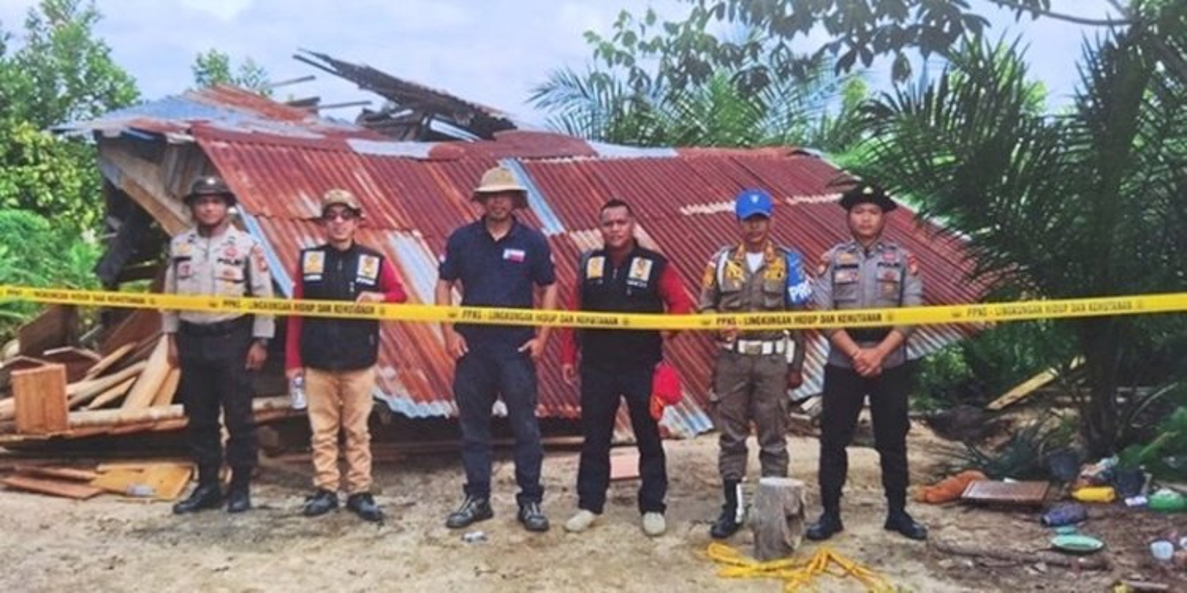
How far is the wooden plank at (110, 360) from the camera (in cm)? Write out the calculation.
Endpoints: (83, 378), (134, 342)
Physical span: about 45.6 cm
Span in pixels = sqrt((134 - 83)^2 + (378 - 342)^2) = 62 px
Focal length: about 1160 px
Depth = focal length * physical span / span in pixels = 1160 * 45.6 / 62 = 853.2 cm
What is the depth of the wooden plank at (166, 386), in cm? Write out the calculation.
Endpoints: (177, 368), (160, 406)
Physical span: about 26.8 cm
Span in pixels = sqrt((177 - 160)^2 + (406 - 368)^2) = 42 px
Depth = focal length * physical span / span in pixels = 1160 * 26.8 / 42 = 740.2 cm
